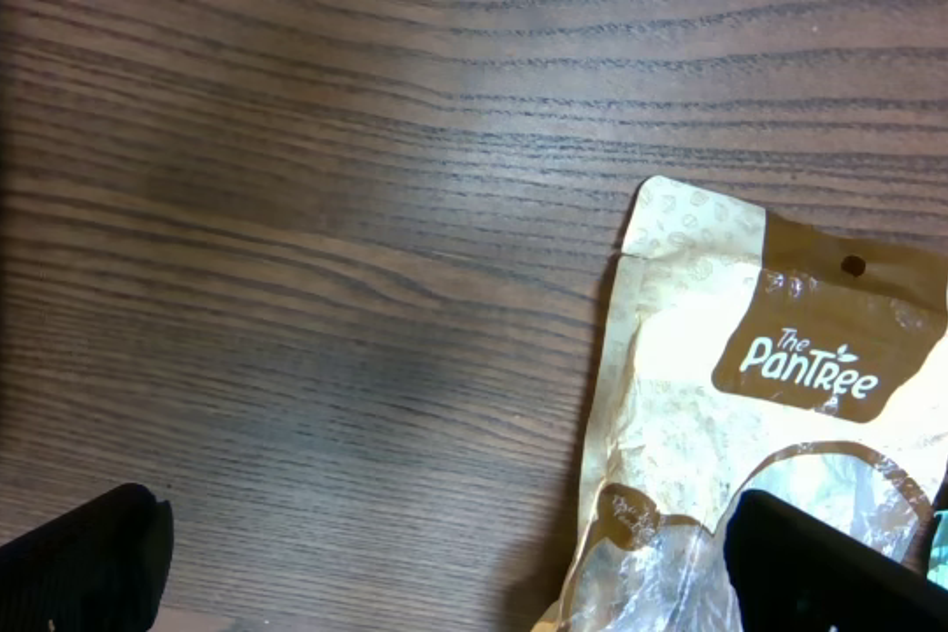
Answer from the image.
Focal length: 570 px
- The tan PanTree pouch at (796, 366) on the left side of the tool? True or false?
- false
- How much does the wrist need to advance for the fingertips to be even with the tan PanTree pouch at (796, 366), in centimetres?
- Approximately 9.7 cm.
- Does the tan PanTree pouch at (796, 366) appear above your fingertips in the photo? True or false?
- True.
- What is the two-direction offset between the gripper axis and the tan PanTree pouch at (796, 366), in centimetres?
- 12.5 cm to the right, 2.8 cm down.
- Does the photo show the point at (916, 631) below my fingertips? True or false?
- True.
